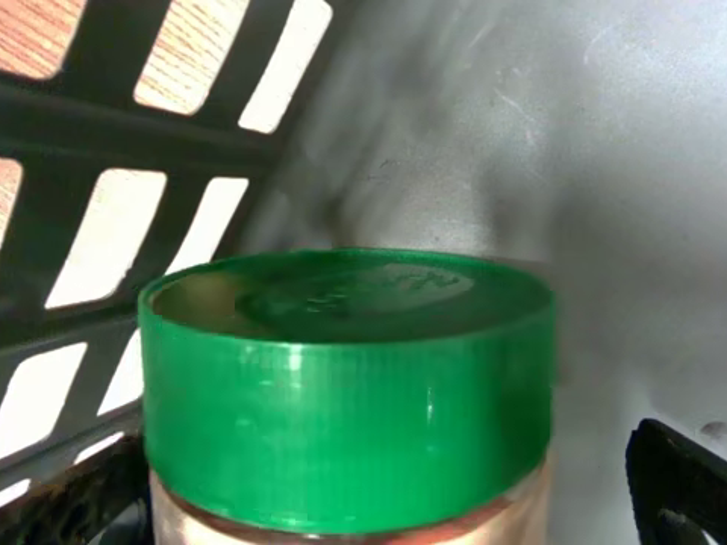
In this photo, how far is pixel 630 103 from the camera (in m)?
0.10

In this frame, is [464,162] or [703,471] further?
[464,162]

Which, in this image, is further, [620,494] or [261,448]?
[620,494]

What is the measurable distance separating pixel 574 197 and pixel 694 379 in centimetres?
5.1

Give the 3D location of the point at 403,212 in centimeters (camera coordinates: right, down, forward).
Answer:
(1.0, -1.5, 12.2)

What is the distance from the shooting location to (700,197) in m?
0.10

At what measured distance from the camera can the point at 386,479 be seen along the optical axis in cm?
6.0

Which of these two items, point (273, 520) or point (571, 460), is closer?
point (273, 520)

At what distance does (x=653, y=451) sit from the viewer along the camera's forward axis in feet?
0.27

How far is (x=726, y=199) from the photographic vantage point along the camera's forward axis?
0.327 ft

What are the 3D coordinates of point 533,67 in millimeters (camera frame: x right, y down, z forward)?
(38, -46, 107)

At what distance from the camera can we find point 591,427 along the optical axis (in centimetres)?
11.8

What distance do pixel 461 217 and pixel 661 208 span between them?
0.04m

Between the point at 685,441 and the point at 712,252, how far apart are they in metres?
0.05

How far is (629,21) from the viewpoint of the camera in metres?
0.10

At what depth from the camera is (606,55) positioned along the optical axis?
0.10m

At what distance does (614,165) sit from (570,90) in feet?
0.06

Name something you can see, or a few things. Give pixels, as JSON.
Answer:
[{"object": "jar", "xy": [347, 385]}]
